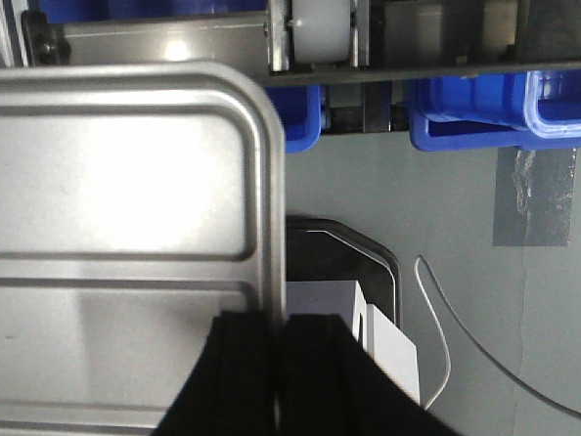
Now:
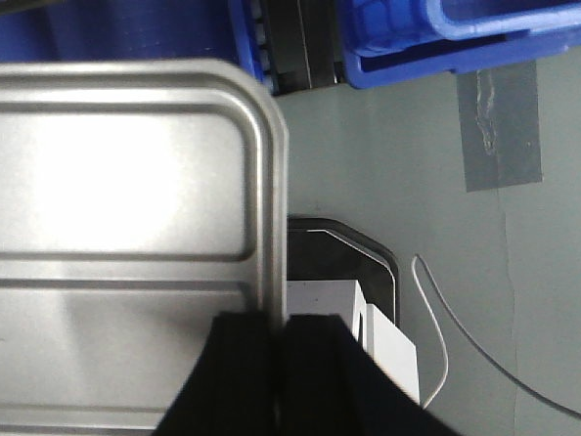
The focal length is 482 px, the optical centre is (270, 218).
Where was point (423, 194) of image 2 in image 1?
[424, 192]
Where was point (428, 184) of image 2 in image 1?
[430, 182]
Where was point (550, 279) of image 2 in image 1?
[553, 278]
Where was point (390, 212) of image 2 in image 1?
[391, 211]
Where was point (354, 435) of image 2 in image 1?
on the gripper
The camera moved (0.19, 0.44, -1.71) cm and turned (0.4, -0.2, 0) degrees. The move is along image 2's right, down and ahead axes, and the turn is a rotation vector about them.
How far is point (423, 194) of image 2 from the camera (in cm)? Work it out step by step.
Same point in image 1: (424, 192)
Lens distortion: small
Corrected for the turn = (424, 192) rotated by (-0.4, 0.2, 0) degrees = (426, 195)
Shift in x = 426 − 423 = 3 px, too small to triangulate
Estimated depth ≈ 93.0 cm
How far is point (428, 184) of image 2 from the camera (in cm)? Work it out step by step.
Same point in image 1: (430, 182)
Lens distortion: small
Corrected for the turn = (430, 182) rotated by (-0.4, 0.2, 0) degrees = (432, 185)
Shift in x = 432 − 428 = 4 px, too small to triangulate
Estimated depth ≈ 92.7 cm
